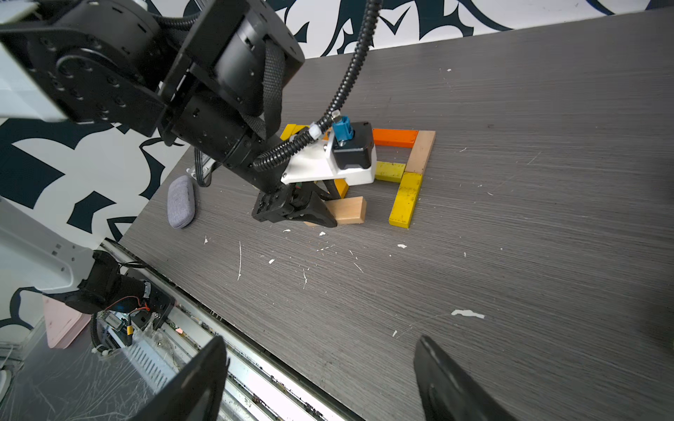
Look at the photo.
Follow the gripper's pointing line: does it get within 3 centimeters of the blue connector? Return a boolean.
false
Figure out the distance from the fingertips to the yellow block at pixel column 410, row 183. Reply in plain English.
approx 32.7 centimeters
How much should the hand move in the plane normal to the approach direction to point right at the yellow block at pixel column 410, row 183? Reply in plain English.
Move 13.3 centimeters right and 4.2 centimeters down.
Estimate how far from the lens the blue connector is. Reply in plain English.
19.2 centimeters from the camera.
